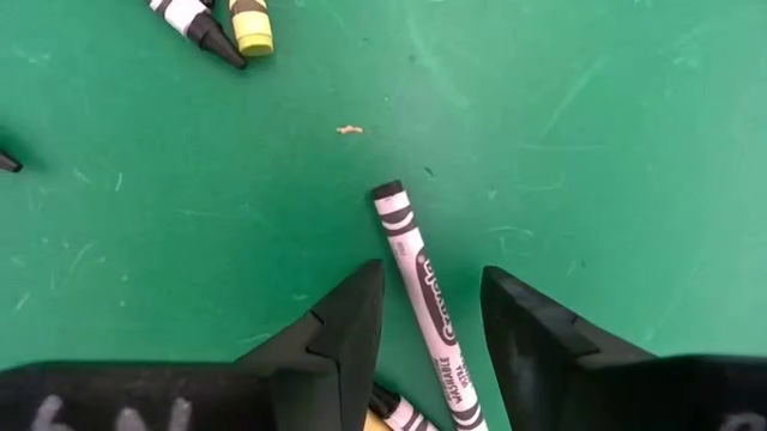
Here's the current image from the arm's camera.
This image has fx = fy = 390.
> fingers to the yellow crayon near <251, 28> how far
The fingertips are 7.7 centimeters from the yellow crayon near <251, 28>.
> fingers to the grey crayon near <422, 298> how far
The fingertips are 1.1 centimeters from the grey crayon near <422, 298>.
